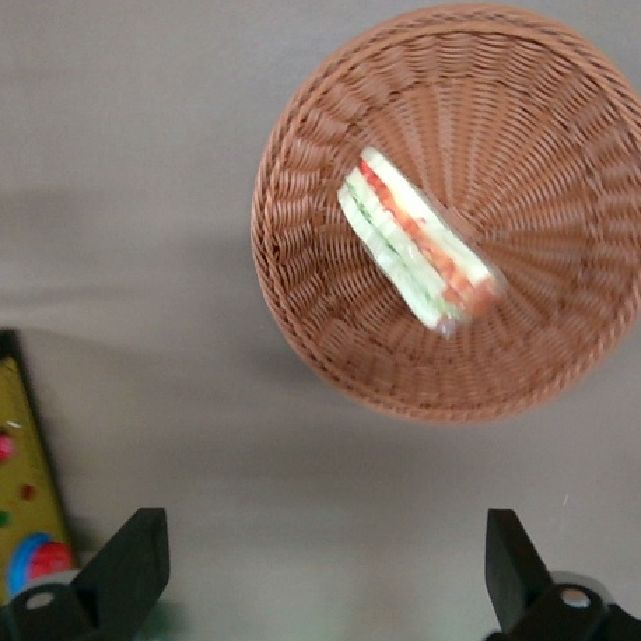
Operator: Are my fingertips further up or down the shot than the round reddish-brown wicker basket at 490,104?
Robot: The fingertips are further down in the shot.
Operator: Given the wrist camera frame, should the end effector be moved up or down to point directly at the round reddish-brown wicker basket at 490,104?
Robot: Up from the camera's view.
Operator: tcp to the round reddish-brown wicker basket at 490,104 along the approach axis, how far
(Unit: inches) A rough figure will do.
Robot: Looks like 10 inches.
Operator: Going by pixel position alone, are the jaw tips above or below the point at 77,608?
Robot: The jaw tips appear above the point at 77,608 in the picture.
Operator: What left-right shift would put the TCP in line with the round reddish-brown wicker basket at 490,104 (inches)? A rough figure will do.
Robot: My estimate is 4 inches right.
